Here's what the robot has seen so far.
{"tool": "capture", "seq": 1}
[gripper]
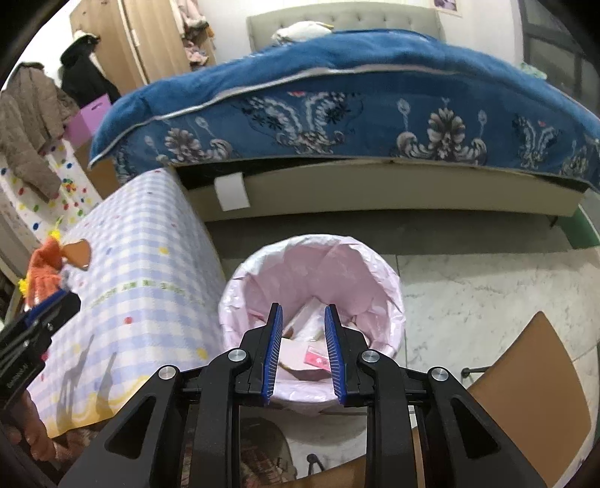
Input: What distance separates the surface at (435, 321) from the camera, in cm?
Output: 51.7cm.
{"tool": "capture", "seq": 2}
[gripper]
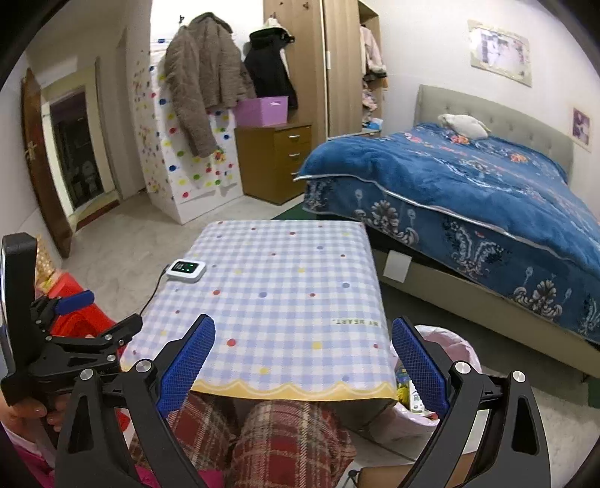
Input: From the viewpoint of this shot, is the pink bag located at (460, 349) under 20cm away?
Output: No.
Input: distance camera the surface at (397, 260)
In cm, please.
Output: 73.1cm.
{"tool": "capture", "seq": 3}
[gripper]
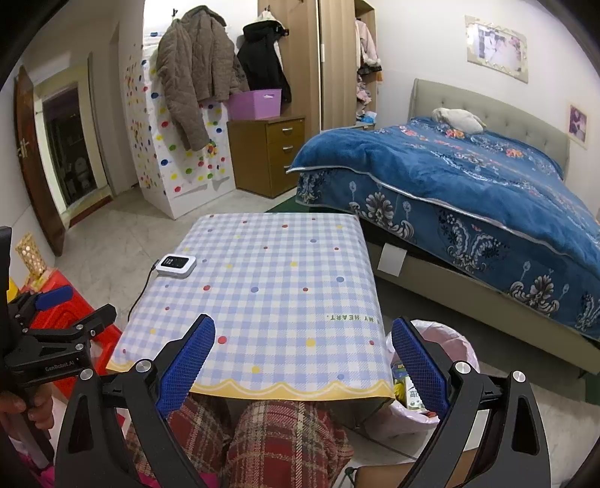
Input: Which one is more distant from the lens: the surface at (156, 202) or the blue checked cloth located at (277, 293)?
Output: The surface at (156, 202).
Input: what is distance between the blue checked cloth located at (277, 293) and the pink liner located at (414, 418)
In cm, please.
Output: 37.4cm.
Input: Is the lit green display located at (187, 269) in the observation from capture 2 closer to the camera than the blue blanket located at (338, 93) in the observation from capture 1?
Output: No.
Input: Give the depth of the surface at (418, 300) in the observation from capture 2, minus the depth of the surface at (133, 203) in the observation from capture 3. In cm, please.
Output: -99.6cm.
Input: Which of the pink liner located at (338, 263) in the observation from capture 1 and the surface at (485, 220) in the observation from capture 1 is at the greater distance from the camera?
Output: The surface at (485, 220) in the observation from capture 1.
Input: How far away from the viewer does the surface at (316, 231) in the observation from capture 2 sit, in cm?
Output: 61.2cm.
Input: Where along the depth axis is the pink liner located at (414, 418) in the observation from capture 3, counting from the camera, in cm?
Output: 33.3cm.
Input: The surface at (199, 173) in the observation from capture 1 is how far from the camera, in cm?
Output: 54.2cm.
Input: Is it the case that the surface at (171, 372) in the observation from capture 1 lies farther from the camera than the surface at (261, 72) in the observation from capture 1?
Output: No.
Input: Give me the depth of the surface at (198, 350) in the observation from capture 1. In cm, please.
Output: 20.9cm.
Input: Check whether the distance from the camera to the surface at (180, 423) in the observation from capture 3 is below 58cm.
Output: Yes.
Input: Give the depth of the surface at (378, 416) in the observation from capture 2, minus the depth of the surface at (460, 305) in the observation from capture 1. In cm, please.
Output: -10.3cm.
